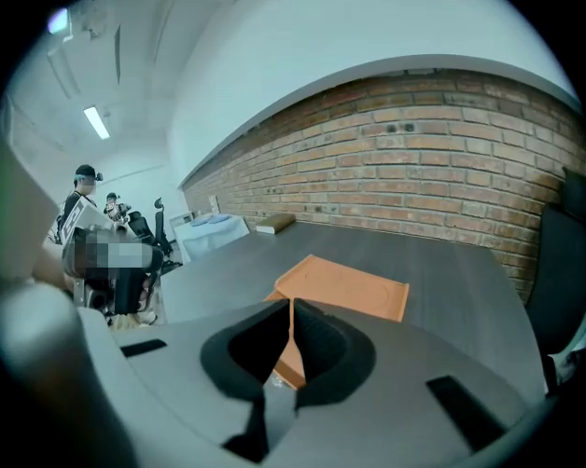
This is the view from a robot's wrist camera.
(1) Guess how far the box at pixel [343, 284] is from the lens. In centimetres, please.
Solution: 26.5
(2) Relative to the camera, is the point at [249, 221] farther off than the point at [178, 188]? Yes or no?
Solution: No.
(3) Check whether the distance from the camera to the point at [231, 254] exceeds 90 centimetres. Yes or no?
Solution: No.
(4) Could you estimate how far the point at [419, 244] is from the camera? In centimetres, please.
Solution: 42.5
(5) At what distance from the camera does the point at [232, 152] appear? In centimetres, please.
Solution: 104.8
(6) distance from camera to the point at [307, 279]? In centimetres, please.
Solution: 30.1
(7) Where along the depth axis is the point at [168, 222], counting from the camera? In centimetres, please.
Solution: 270.2
